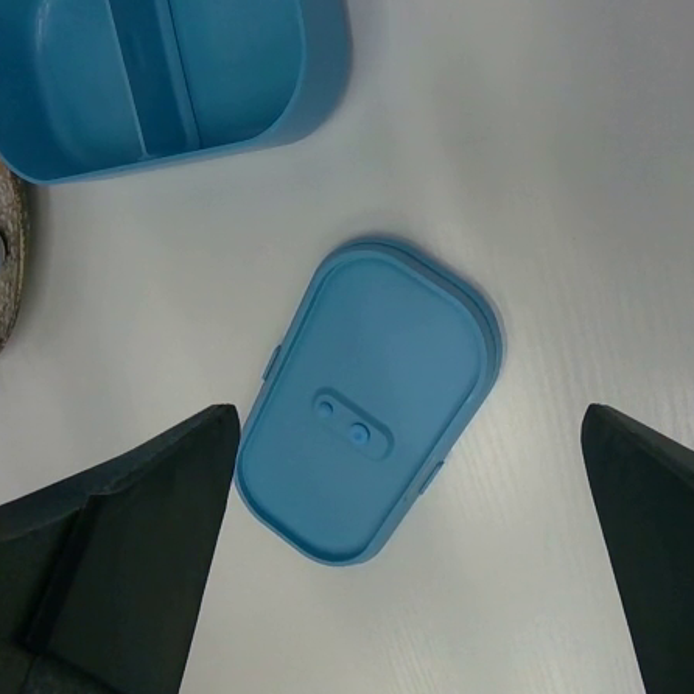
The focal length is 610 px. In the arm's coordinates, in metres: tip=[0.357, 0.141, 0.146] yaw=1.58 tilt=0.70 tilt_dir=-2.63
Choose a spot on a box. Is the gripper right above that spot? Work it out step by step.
Box: at (145, 53)
Going straight down, the gripper lands at: (528, 308)
Offset right in the picture ≈ -0.175 m
Offset up in the picture ≈ 0.114 m
Picture right, in the arm's axes = (cos(yaw), sin(yaw)) = (cos(1.58), sin(1.58)) = (-0.009, 1.000)
Picture up, in the arm's axes = (-sin(yaw), cos(yaw)) = (-1.000, -0.009)
Move = offset right × picture right + offset up × picture up = -0.175 × (-0.009, 1.000) + 0.114 × (-1.000, -0.009) = (-0.112, -0.176) m
New position = tip + move = (0.357, 0.141) + (-0.112, -0.176) = (0.245, -0.035) m
Length of the move = √((-0.112)² + (-0.176)²) = 0.209 m
Lined up (within 0.02 m)? 0.209 ≥ 0.02, so no
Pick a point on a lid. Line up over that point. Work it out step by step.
Lid: at (371, 419)
Going straight down, the gripper lands at: (528, 308)
Offset right in the picture ≈ -0.076 m
Offset up in the picture ≈ -0.061 m
Picture right, in the arm's axes = (cos(yaw), sin(yaw)) = (cos(1.58), sin(1.58)) = (-0.009, 1.000)
Picture up, in the arm's axes = (-sin(yaw), cos(yaw)) = (-1.000, -0.009)
Move = offset right × picture right + offset up × picture up = -0.076 × (-0.009, 1.000) + (-0.061) × (-1.000, -0.009) = (0.062, -0.075) m
New position = tip + move = (0.357, 0.141) + (0.062, -0.075) = (0.419, 0.066) m
Length of the move = √(0.062² + (-0.075)²) = 0.097 m
Lined up before moving (within 0.02 m)? 0.097 ≥ 0.02, so no
